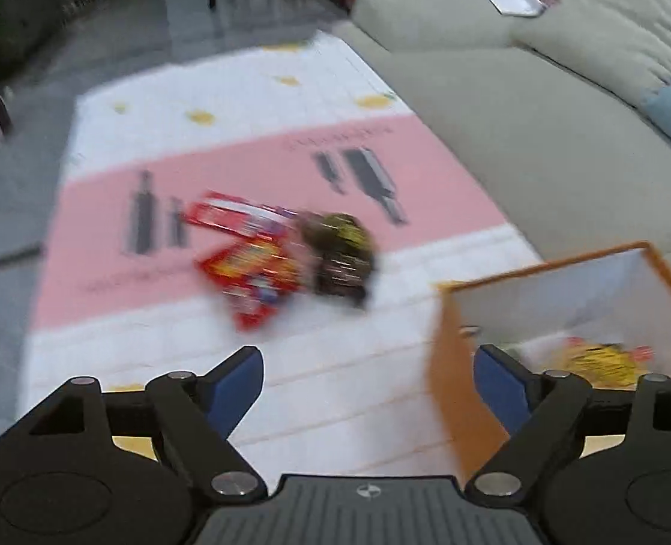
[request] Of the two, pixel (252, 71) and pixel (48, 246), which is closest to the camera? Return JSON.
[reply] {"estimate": "pixel (48, 246)"}
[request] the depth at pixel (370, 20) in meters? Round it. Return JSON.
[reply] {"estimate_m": 0.99}
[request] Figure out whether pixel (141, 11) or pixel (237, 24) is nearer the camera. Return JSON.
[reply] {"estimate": "pixel (237, 24)"}
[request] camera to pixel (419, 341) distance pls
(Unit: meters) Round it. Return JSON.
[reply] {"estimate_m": 0.40}
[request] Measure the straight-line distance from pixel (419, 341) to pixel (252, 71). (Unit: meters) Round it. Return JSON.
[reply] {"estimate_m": 0.66}
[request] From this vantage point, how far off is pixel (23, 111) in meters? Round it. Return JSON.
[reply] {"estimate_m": 1.71}
